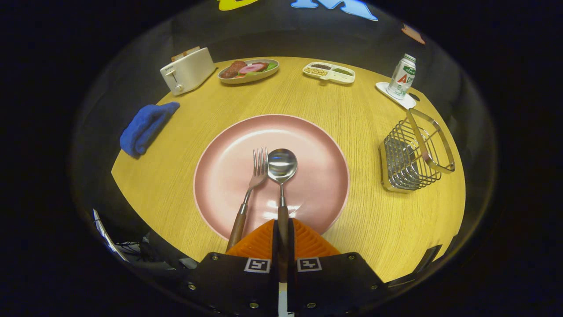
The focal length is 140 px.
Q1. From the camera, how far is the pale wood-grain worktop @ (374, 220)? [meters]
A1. ~0.145 m

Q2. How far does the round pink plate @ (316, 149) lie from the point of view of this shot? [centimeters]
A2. ~19.6 cm

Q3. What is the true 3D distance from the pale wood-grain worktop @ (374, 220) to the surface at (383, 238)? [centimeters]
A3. ~3.7 cm

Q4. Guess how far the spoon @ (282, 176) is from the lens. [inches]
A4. ~6.9 in

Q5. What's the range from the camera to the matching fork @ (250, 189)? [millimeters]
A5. ~168 mm

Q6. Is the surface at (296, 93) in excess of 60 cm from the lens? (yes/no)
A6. no

